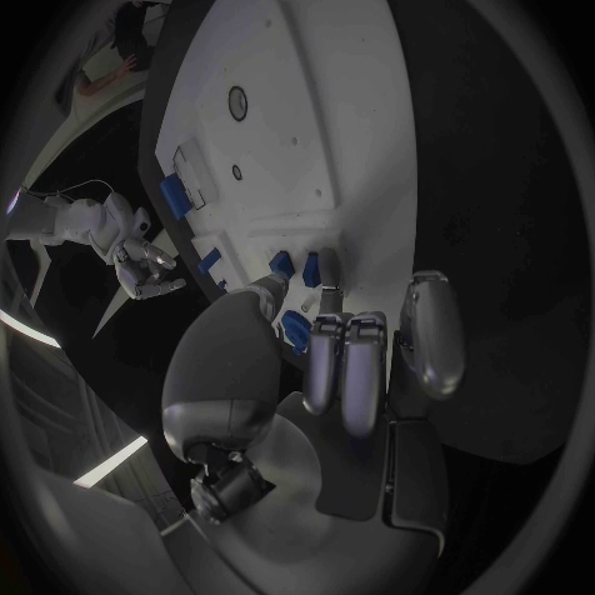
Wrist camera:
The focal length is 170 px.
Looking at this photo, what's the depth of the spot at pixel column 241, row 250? Looks like 23.0 cm.
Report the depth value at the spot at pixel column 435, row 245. 8.4 cm from the camera.
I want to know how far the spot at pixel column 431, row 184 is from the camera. It's about 6.7 cm away.
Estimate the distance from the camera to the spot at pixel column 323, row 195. Somewhere near 10.2 cm.
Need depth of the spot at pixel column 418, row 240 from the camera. The spot at pixel column 418, row 240 sits about 9.0 cm away.
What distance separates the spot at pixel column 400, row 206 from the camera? I'd estimate 8.3 cm.
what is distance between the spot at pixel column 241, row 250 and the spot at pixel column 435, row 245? It comes to 22.4 cm.
